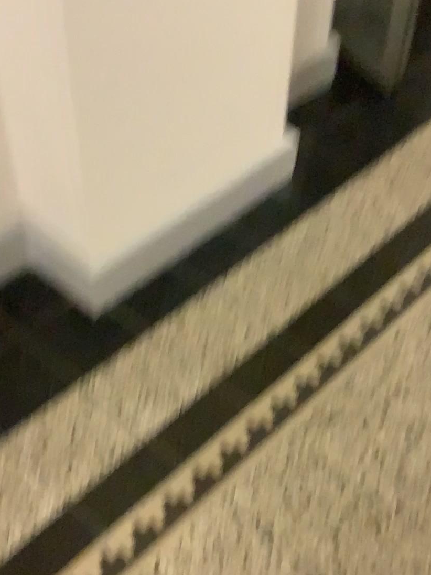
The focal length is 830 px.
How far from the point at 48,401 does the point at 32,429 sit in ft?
0.22

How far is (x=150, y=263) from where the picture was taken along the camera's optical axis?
6.34 ft

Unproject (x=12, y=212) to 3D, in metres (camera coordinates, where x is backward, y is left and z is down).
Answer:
(-1.88, 0.45, -0.17)

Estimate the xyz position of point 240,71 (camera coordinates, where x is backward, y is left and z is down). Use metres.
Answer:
(-1.91, -0.06, -0.48)

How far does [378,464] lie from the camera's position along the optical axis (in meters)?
1.64

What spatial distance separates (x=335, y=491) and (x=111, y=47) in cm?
94

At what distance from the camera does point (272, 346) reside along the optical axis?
6.29ft

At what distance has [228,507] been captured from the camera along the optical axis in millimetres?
1585

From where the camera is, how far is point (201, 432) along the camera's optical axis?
1748 millimetres

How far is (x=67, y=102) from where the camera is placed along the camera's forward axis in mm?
1551

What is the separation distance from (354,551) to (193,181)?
91 cm

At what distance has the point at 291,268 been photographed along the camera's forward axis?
2.14m

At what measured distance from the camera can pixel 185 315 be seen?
1.95m

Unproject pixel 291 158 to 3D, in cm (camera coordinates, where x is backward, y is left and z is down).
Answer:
(-217, -20, -33)

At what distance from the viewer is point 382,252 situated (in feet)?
6.59

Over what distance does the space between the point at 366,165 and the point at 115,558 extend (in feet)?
3.91
